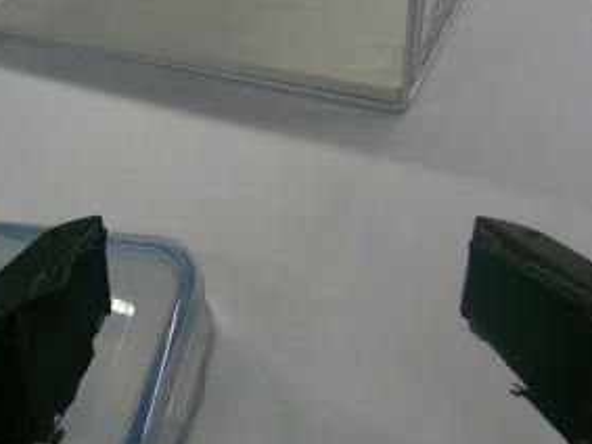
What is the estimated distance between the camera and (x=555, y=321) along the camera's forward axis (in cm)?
7.6

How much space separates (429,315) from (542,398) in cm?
11.0

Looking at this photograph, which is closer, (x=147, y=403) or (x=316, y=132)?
(x=147, y=403)

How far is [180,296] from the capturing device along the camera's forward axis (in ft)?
0.485

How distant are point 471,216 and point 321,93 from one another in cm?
11.4

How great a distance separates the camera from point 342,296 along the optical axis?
0.199m

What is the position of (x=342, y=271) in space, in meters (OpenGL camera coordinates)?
(0.020, -0.022, -0.206)

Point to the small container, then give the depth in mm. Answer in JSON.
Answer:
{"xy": [149, 300], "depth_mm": 147}

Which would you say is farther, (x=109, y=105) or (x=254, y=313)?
(x=109, y=105)

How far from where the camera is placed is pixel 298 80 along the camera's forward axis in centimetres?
27.5

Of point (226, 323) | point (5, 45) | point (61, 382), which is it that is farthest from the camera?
point (5, 45)

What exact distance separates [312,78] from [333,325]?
0.150 m

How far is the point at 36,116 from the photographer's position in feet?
0.997

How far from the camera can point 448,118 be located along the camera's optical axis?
25.2 centimetres

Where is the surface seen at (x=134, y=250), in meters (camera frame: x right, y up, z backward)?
(-0.058, -0.010, -0.158)

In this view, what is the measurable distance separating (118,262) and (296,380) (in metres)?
0.082

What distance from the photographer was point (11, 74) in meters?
0.341

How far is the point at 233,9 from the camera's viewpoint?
0.327 meters
